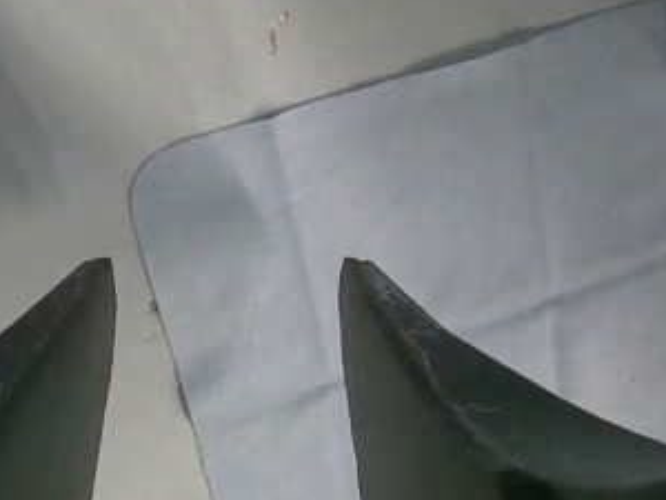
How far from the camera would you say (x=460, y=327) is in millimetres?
201

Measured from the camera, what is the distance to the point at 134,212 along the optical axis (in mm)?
161

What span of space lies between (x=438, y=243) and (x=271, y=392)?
0.048 m

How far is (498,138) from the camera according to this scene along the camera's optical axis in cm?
18.5

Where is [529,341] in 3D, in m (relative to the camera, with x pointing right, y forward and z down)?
(0.045, 0.210, 0.021)

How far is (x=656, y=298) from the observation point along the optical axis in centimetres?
22.0

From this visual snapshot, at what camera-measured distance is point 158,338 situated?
174 millimetres

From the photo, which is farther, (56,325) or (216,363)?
(216,363)

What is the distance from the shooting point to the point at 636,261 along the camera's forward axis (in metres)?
0.213

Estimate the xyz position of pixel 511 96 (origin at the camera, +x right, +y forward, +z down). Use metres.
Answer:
(0.037, 0.182, -0.032)

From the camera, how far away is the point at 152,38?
149 mm

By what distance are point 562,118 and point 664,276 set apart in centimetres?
5.4

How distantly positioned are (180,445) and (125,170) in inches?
2.50

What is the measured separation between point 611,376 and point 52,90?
15.2 cm

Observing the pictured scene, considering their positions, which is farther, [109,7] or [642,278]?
[642,278]

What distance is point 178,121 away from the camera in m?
0.157

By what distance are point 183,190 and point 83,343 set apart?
0.178 ft

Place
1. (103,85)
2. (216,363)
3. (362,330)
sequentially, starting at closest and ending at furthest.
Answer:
(362,330) < (103,85) < (216,363)

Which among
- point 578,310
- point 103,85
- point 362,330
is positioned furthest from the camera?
point 578,310

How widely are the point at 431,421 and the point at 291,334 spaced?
0.332ft

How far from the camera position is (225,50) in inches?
6.11

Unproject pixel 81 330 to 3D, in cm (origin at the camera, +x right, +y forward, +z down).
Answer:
(-3.3, 11.3, 1.1)

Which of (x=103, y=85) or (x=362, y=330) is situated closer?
(x=362, y=330)
